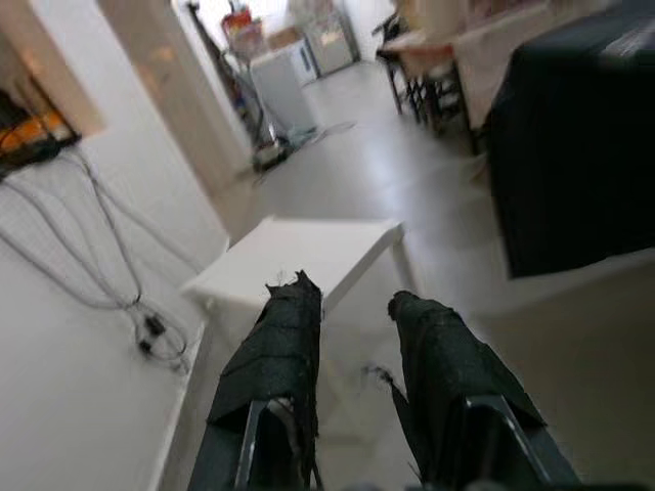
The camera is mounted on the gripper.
- From the point at (438, 32), how far is the point at (601, 210) in centimetres?
- about 63.7 cm
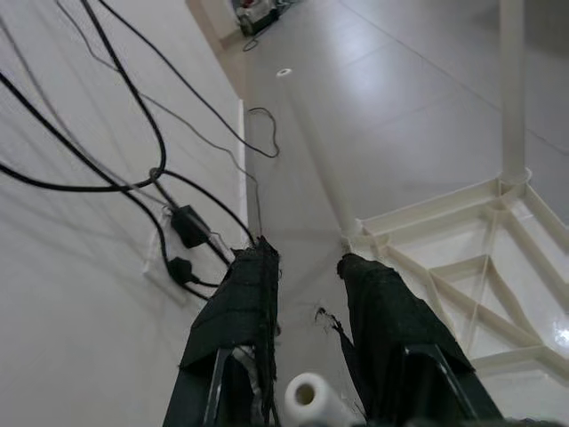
- From the point at (540, 312), how far is the point at (84, 99) in centimetres?
- about 70.0 cm
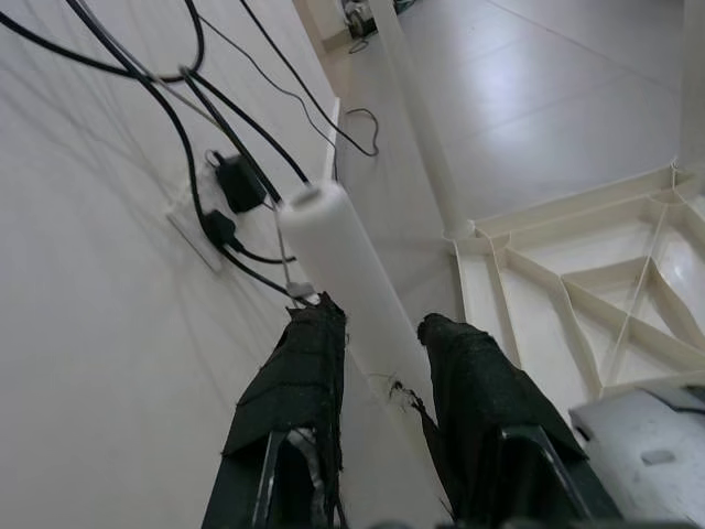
- From the point at (114, 471), how far is the point at (67, 419) in centimetres?
- about 4.4 cm
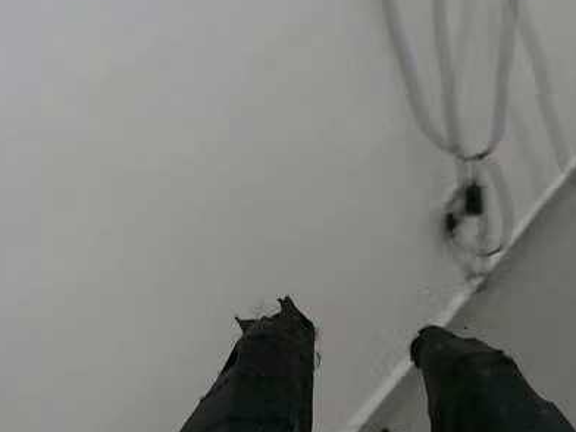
- From the point at (434, 163), how far is the point at (451, 68) in centimetres?
- about 16.7 cm
